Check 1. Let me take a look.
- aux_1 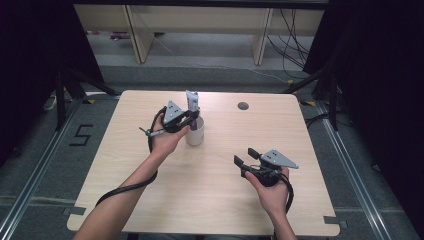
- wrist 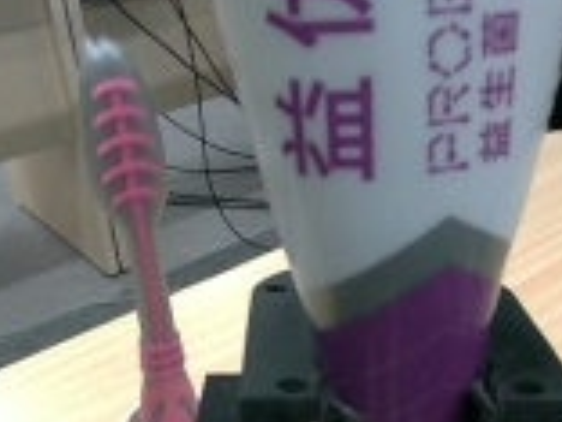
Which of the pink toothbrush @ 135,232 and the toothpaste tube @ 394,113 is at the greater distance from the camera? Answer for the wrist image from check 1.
pink toothbrush

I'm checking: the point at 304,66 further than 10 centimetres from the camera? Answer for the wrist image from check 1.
No

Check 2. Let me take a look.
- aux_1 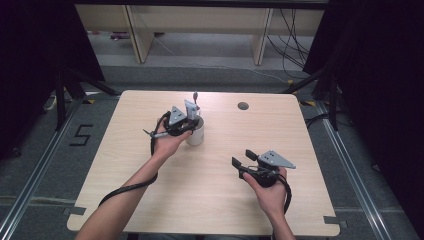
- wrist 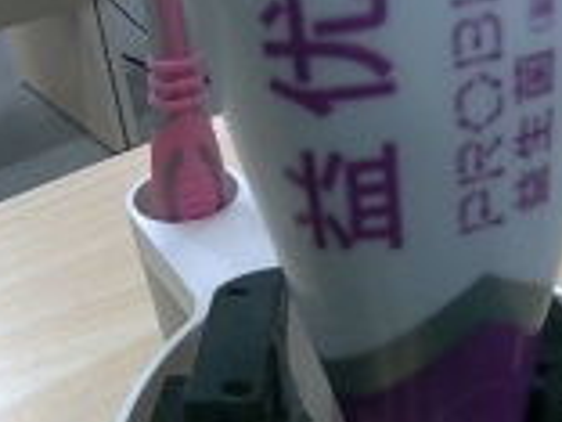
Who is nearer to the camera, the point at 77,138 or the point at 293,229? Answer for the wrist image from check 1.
point at 293,229

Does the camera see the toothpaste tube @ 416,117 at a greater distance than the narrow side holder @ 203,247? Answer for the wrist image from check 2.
No

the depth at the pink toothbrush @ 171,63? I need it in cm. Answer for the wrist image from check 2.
11.4

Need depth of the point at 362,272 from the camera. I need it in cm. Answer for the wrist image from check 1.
7.0

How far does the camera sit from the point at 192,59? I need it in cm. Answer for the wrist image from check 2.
11.5

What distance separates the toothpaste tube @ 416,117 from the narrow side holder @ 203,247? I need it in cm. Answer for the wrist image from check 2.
8.6

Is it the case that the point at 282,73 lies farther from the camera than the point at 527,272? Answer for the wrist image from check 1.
No

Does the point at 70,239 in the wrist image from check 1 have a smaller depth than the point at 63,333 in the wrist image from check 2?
No

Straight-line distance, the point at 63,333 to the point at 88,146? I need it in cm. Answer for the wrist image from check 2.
156.7

